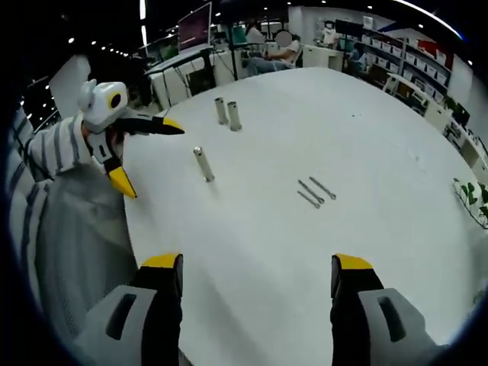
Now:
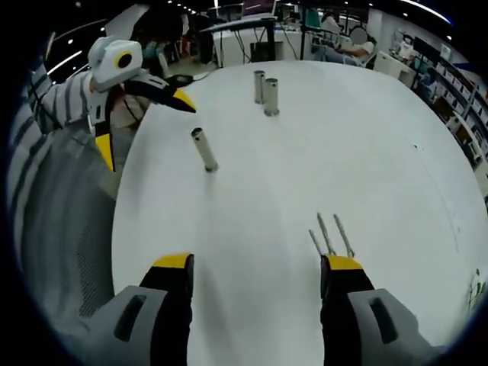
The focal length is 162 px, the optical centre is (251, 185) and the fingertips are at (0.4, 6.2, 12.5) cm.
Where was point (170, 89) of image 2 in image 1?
[158, 119]
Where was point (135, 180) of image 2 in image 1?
[143, 207]
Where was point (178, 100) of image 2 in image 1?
[167, 126]
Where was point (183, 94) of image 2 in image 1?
[171, 121]
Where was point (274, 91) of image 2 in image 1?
[235, 111]
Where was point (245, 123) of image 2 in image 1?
[220, 140]
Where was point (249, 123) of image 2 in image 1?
[222, 140]
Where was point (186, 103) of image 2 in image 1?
[175, 127]
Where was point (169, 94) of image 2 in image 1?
[159, 123]
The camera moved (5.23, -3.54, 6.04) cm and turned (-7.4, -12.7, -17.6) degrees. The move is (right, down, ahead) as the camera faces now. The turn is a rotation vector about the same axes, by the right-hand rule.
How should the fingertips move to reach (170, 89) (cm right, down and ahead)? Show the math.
Same point in image 1: (158, 119)
Lens distortion: too large to triangulate
Estimated depth: about 19.9 cm
Right of the camera: about -12.9 cm
Down from the camera: about -15.2 cm
From the fingertips = (right, down, depth) - fingertips = (-12.9, -15.2, 19.9) - (0.4, 6.2, 12.5) = (-13.3, -21.4, 7.4) cm
Is that point where the fingertips would close? no
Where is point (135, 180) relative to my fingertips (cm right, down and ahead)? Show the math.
Same point in image 1: (143, 207)
Lens distortion: large, but it mostly cancels out here
With the camera's turn undone = (143, 207) rotated by (7.4, 12.7, 17.6) degrees = (190, 160)
Parallax in x = 190 - 135 = 55 px
Pixels from centre = 190 - 251 = -61 px
Depth = (focal length * move right - pixels from centre * move ahead) / parallax = (162 * 5.23 - (-61) * 6.04) / 55 = (847.26 - (-368.44)) / 55 = 1215.7 / 55 = 22.1 cm
Right of the camera: about -19.7 cm
Down from the camera: about -0.9 cm
From the fingertips = (right, down, depth) - fingertips = (-19.7, -0.9, 22.1) - (0.4, 6.2, 12.5) = (-20.1, -7.1, 9.6) cm
Is that point where the fingertips would close? no
